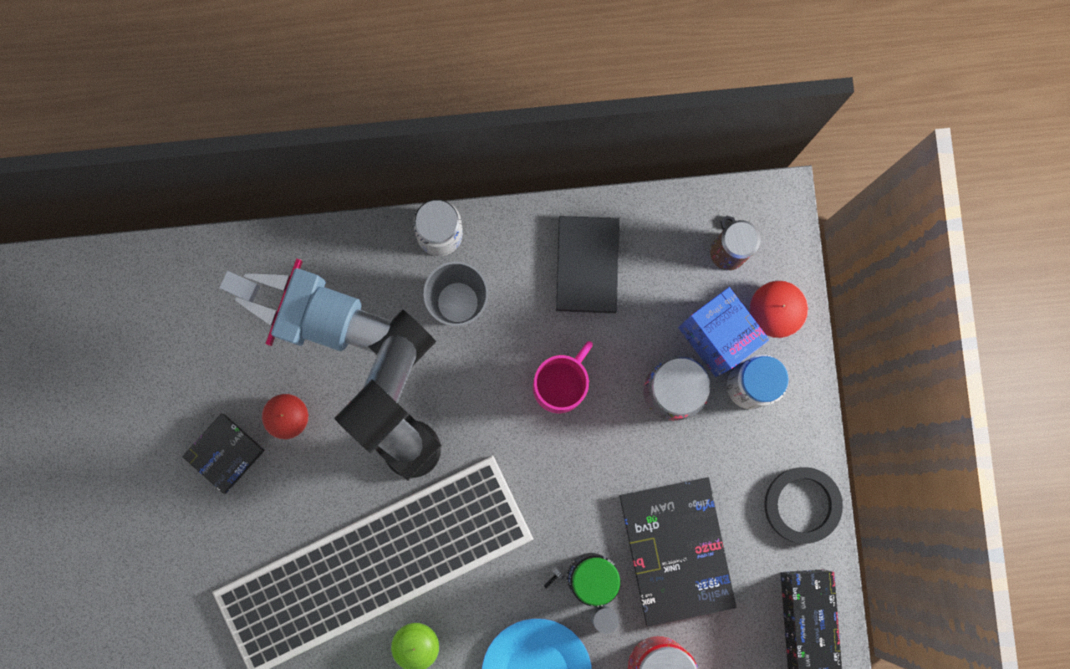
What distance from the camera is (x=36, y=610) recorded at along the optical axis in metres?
2.374

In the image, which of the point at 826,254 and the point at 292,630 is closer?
the point at 292,630

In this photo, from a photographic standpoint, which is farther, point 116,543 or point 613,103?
point 116,543

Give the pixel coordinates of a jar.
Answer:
(677, 388)

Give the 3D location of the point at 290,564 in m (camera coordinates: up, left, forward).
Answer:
(-0.321, 0.340, 2.370)

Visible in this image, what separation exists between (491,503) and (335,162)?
520mm

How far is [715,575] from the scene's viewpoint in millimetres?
2376

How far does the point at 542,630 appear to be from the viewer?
2.374 m

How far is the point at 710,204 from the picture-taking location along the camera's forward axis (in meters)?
2.448

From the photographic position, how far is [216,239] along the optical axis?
2.428 meters

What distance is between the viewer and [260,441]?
240.2cm

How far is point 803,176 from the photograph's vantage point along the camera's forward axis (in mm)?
2455

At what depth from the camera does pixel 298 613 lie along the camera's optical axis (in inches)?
93.08

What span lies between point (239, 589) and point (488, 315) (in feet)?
1.699

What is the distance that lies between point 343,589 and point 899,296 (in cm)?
96.0

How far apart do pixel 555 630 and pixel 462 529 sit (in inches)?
7.49

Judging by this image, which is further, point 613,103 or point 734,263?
point 734,263

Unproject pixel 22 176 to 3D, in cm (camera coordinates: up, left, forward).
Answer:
(20.3, 65.8, 218.5)
